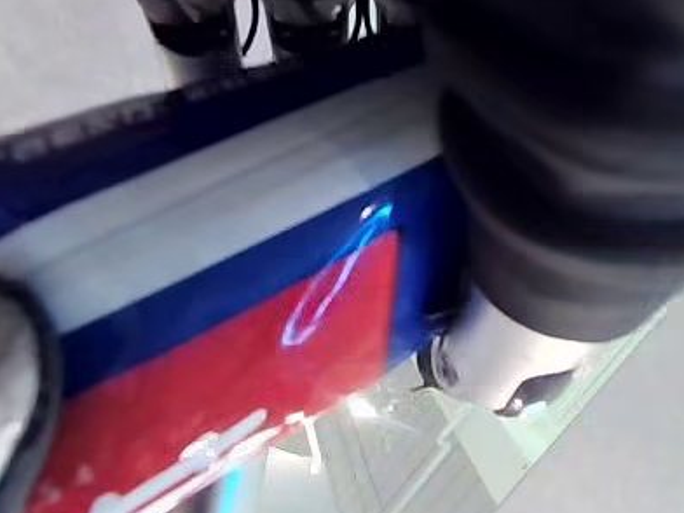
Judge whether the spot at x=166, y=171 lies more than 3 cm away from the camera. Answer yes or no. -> yes
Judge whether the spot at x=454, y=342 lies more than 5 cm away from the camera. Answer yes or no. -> yes
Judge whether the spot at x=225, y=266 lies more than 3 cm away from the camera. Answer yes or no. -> yes
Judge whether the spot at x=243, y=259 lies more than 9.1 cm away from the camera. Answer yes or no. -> no
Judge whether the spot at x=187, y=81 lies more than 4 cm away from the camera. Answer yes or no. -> yes
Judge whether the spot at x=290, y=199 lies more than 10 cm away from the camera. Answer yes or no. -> no
